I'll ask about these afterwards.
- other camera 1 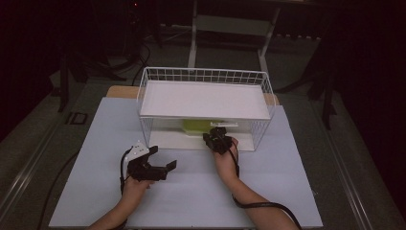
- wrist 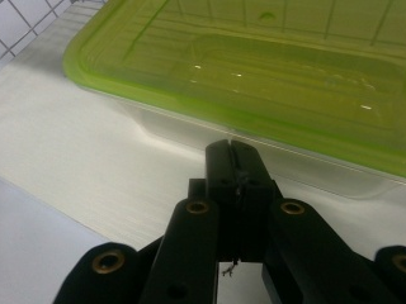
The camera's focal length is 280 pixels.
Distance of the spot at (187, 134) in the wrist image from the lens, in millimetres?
132 mm.

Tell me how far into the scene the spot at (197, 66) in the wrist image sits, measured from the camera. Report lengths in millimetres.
175 mm.

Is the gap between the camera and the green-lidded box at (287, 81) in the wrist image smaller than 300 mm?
Yep.

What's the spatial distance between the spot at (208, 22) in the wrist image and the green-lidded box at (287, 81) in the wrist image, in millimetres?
75 mm.

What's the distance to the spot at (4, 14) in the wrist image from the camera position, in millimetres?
199 mm.

